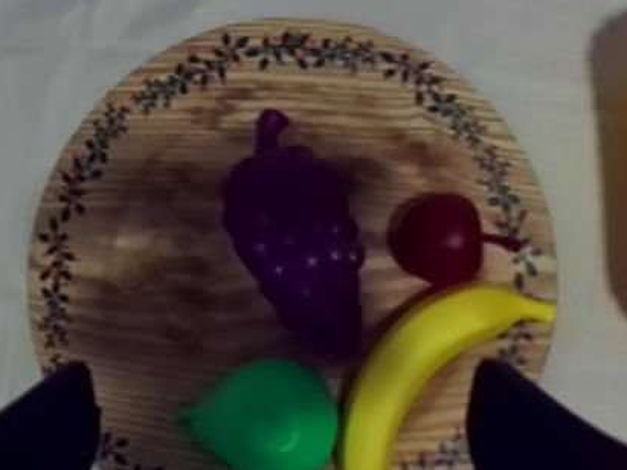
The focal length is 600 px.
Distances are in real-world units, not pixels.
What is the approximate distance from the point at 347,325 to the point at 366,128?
0.374ft

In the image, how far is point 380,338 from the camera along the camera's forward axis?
29.7 cm

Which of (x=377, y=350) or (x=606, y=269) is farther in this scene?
(x=606, y=269)

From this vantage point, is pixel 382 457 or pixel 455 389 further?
pixel 455 389

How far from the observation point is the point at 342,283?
289 millimetres

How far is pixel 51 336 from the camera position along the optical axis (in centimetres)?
32.3

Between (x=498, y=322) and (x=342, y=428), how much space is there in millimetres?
95

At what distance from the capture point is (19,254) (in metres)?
0.337

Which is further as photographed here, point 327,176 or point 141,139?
point 141,139

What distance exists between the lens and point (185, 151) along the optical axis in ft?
1.108

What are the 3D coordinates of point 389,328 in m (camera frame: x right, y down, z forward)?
(0.039, 0.047, 0.297)

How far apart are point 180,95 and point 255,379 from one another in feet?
0.558

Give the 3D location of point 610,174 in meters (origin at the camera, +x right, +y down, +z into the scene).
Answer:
(0.186, -0.039, 0.336)

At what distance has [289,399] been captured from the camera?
27.4 centimetres

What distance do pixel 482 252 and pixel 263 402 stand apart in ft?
0.435

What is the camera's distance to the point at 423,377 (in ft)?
0.932

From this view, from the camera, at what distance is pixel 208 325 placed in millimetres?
328
